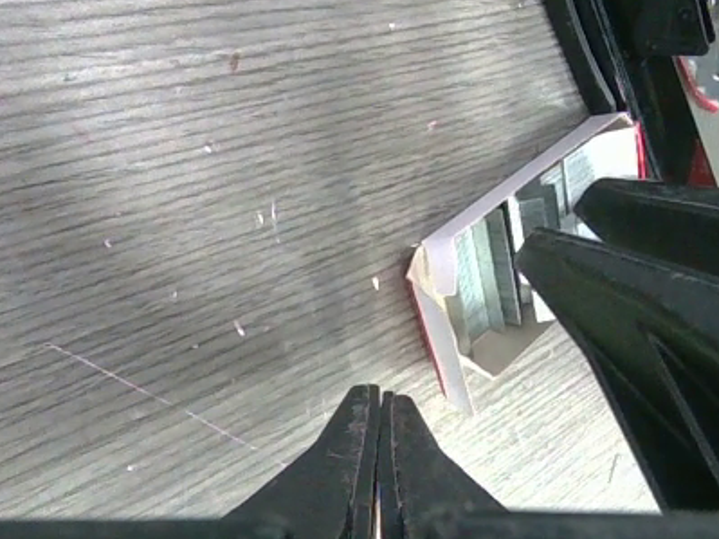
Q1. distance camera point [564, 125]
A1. 187 mm

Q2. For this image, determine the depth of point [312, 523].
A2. 77 mm

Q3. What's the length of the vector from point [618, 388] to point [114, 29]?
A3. 122 mm

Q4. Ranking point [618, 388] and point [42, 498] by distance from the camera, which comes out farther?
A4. point [618, 388]

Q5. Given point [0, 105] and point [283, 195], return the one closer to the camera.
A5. point [0, 105]

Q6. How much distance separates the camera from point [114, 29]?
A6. 112 mm

